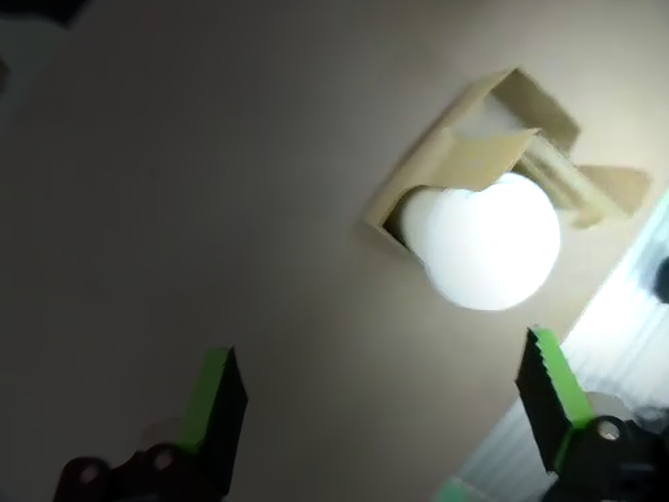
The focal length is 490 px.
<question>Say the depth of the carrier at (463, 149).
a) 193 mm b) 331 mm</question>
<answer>b</answer>
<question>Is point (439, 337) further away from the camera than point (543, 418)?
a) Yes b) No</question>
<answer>a</answer>
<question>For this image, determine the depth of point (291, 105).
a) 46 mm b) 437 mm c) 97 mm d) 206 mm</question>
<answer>b</answer>
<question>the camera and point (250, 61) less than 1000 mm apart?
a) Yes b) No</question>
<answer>a</answer>
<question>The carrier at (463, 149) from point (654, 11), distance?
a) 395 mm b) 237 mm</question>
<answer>a</answer>
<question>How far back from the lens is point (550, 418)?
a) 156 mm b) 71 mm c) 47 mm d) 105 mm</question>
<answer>d</answer>
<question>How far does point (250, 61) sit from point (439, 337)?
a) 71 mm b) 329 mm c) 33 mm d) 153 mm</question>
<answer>b</answer>
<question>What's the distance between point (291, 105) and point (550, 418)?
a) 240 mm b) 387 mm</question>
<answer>b</answer>
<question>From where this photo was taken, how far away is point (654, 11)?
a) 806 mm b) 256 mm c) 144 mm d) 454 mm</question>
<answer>d</answer>
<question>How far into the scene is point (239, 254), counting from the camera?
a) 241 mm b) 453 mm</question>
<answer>b</answer>
